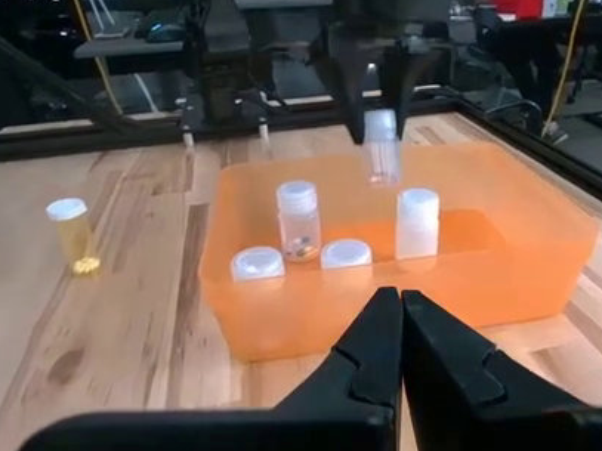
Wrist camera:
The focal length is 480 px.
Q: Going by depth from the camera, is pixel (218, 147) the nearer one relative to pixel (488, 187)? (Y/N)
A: N
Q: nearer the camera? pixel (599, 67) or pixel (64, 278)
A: Pixel (64, 278)
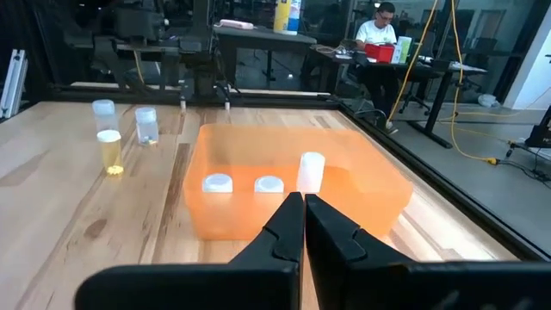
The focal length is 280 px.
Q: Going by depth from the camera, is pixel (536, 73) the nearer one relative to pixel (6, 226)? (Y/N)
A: N
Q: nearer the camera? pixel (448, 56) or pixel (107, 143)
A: Pixel (107, 143)
